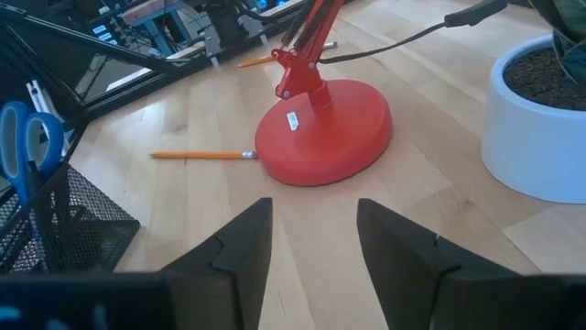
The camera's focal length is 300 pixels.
Q1. If you want to line up with the white pot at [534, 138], is it a left or a right move?
A. left
B. right
A1. B.

Q2. What left-right and up-down translation of the end effector aligns it with the organizer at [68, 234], leaving depth alone?
A. 213mm left, 95mm up
B. 213mm left, 95mm down
C. 213mm right, 95mm up
D. 213mm right, 95mm down
A2. B.

Q3. Please say if the orange pencil at [166, 155] is on the left or right of the tool.
A. right
B. left
A3. B.

Q4. gripper to the blue-handled scissors move?? left right up down fwd back
A. 244mm right, 1mm up, 158mm forward
B. 244mm left, 1mm up, 158mm forward
A4. B.

Q5. How far ahead of the fingertips, in the direction they point, is the organizer?
A. 230mm
B. 132mm
C. 76mm
D. 44mm
A5. B.

